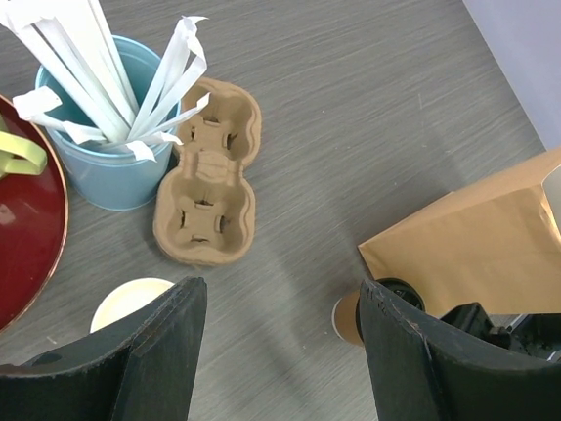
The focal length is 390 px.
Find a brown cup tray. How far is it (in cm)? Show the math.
Position in the image: (203, 225)
Edge pixels: (199, 265), (223, 82)
Size in the image = sqrt((223 - 199)^2 + (265 - 82)^2) = 185 px
Real size: about 21.4 cm
Depth = focal length * real size / size in the image = 390 * 21.4 / 185 = 45.1 cm
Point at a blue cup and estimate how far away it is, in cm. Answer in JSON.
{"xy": [116, 181], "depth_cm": 34.3}
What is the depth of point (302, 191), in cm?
52.1
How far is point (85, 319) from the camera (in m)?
0.40
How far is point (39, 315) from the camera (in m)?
0.38
